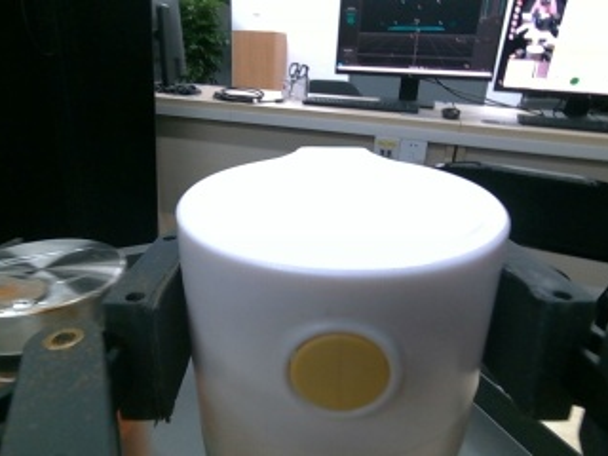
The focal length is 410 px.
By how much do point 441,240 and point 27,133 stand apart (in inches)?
64.21

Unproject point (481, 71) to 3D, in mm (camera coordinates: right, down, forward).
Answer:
(666, -589, 1572)

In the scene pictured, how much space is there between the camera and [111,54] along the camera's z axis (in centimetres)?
127.1

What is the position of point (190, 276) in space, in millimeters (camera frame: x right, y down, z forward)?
(-20, 9, 74)

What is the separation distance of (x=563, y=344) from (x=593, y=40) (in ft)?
5.608

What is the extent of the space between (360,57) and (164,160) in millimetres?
919

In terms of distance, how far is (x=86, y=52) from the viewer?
1270mm

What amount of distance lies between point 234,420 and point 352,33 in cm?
179.7

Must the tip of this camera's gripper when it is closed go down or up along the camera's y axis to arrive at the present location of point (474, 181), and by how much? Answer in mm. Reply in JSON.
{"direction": "up", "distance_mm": 101}

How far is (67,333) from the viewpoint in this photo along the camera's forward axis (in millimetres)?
67

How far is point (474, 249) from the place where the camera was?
0.215 feet

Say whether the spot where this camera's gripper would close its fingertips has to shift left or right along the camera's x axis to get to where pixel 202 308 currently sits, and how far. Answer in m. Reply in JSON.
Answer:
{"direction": "left", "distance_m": 0.023}

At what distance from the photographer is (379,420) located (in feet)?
0.225

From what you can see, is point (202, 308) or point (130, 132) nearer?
point (202, 308)

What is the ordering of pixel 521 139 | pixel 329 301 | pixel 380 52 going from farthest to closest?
pixel 380 52
pixel 521 139
pixel 329 301

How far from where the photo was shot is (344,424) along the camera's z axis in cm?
6.8

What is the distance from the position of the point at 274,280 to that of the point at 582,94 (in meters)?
1.740

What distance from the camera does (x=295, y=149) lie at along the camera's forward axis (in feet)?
5.122

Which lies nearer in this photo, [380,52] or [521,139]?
[521,139]

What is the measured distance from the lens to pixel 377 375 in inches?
2.57

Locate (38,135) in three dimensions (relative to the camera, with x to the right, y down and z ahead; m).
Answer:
(-0.905, -0.315, 1.369)

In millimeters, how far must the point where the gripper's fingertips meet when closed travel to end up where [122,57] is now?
1407

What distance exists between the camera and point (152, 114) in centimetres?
133.9

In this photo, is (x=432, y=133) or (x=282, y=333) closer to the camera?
(x=282, y=333)

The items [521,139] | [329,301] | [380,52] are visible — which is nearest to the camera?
[329,301]

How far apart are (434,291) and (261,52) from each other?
13.374ft

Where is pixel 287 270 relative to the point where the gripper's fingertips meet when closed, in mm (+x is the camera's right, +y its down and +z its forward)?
(-7, -2, -52)
